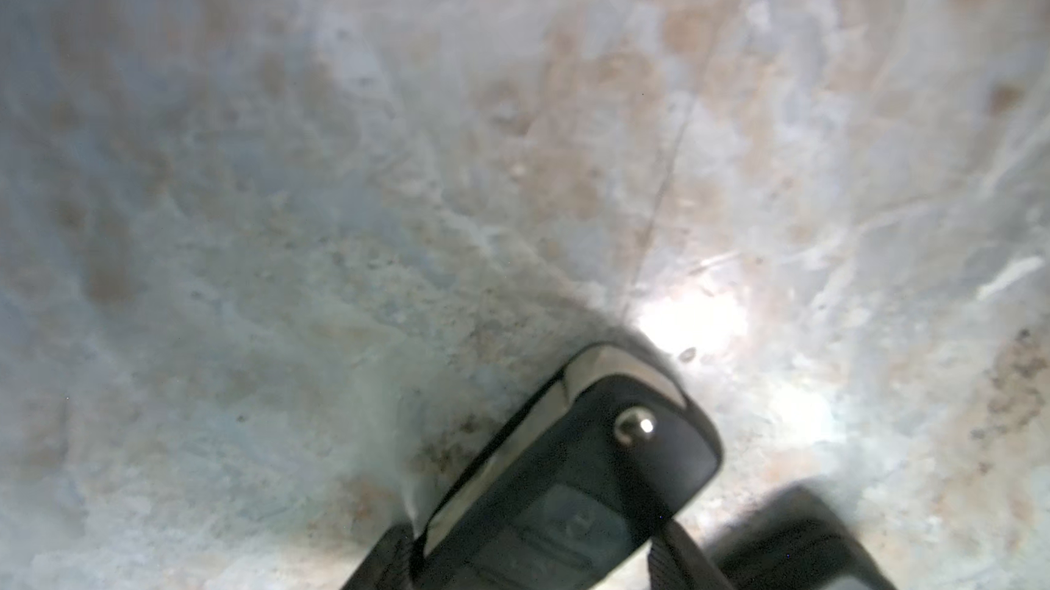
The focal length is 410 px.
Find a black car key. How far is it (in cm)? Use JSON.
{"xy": [605, 454], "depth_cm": 6.9}
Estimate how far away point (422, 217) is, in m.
0.065
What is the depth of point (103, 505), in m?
0.085
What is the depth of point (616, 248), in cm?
6.9
